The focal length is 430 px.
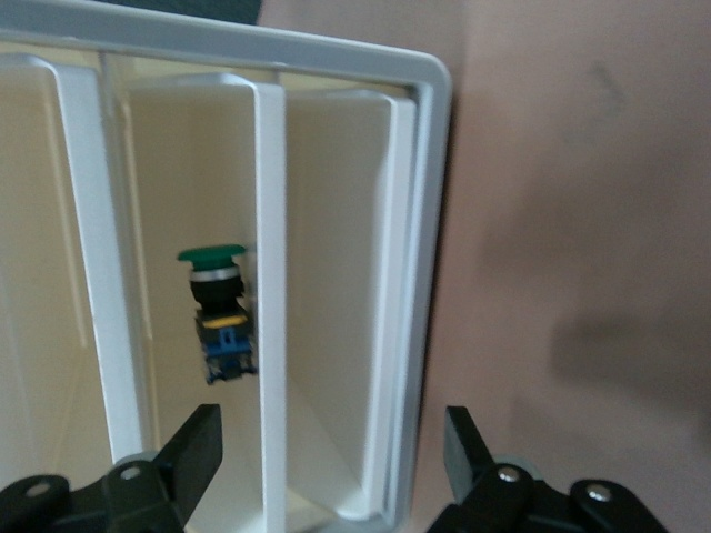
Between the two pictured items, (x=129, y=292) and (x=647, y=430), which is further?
(x=129, y=292)

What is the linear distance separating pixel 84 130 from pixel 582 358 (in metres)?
0.197

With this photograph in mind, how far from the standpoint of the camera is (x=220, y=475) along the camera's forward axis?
1.003 ft

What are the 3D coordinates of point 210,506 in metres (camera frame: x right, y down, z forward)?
(-0.097, 0.153, 0.278)

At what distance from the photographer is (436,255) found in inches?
9.25

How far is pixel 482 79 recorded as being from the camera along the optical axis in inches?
7.62

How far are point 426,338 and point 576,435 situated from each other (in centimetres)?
10.0

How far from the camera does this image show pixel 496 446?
202 mm

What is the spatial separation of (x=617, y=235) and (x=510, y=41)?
9.4 centimetres

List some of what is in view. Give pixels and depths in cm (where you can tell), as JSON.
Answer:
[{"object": "drawer", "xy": [322, 278]}, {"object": "green button", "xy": [217, 311], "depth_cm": 25.7}]

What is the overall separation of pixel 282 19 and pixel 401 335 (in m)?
0.373

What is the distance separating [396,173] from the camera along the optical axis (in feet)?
0.706

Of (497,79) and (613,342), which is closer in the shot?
(613,342)

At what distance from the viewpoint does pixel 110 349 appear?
175 millimetres

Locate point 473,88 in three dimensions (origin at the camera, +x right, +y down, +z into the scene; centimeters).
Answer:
(5.3, -8.5, 19.9)

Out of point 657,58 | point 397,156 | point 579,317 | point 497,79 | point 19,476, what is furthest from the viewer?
point 19,476

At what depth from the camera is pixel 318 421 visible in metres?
0.371

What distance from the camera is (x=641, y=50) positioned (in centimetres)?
13.2
